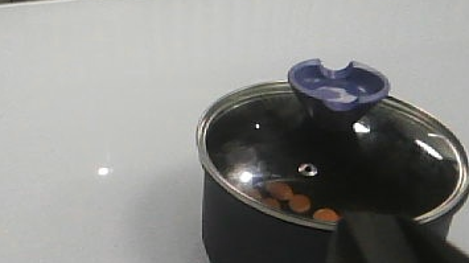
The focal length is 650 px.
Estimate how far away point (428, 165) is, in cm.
40.2
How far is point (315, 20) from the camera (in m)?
0.83
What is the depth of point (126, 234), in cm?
48.0
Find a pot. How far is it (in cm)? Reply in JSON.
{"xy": [308, 150], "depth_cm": 40.1}
